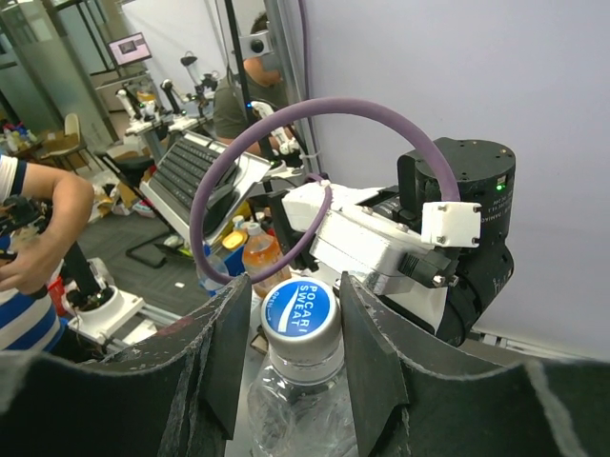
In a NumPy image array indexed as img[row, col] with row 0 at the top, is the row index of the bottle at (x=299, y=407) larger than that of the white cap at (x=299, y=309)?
yes
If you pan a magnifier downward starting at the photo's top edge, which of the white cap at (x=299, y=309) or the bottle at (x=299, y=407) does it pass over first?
the white cap
